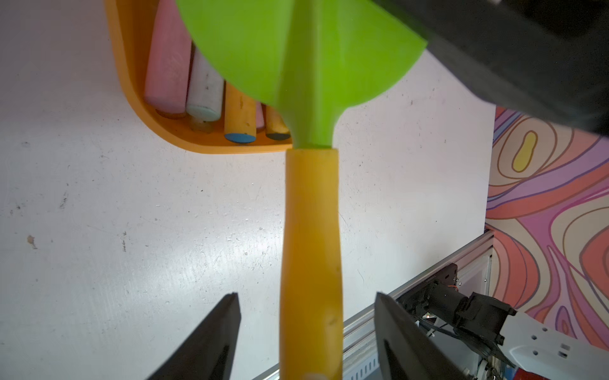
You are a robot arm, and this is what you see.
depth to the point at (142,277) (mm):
205
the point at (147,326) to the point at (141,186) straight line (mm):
133
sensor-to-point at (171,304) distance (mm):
221
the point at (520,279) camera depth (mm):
572
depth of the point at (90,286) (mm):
187
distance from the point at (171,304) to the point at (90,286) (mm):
68
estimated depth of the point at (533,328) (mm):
304
